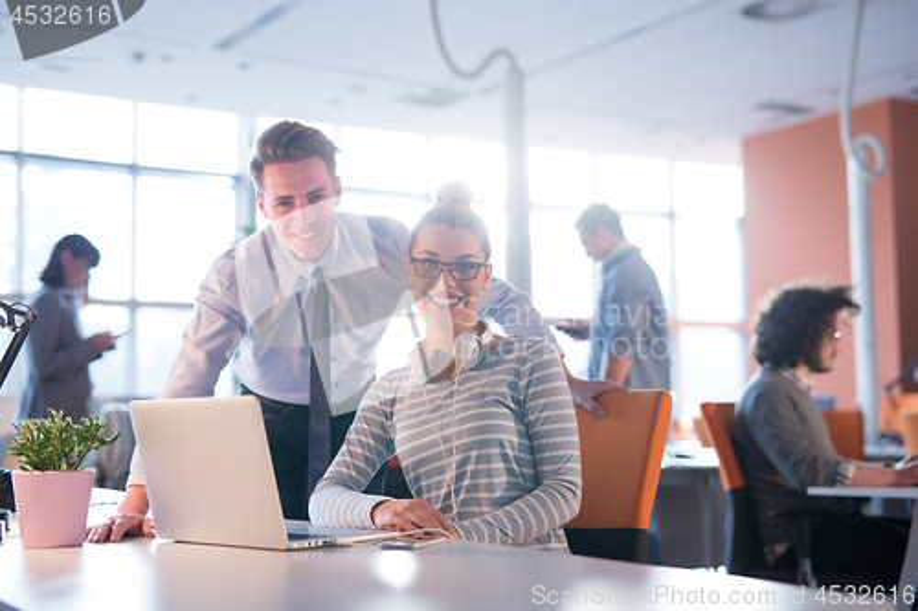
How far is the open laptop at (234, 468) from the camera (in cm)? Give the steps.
Edges: (130, 403), (395, 535)
True size ≈ 38.0 cm
Size in the image = √((395 - 130)² + (535 - 403)²) = 296 px
Focal length ≈ 910 px
Depth = focal length × true size / size in the image = 910 × 38.0 / 296 = 116.8 cm
